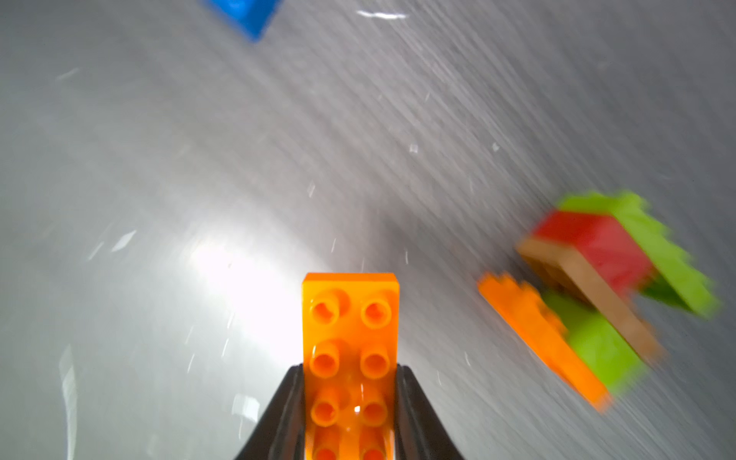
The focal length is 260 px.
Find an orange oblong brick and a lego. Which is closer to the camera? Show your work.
Orange oblong brick: pixel (517, 302), depth ≈ 11.7 cm
Lego: pixel (349, 304), depth ≈ 8.0 cm
Compare the depths: 8.0 < 11.7
Closer: lego
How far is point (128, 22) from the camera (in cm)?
13.0
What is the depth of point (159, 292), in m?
0.148
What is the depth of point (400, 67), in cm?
13.2
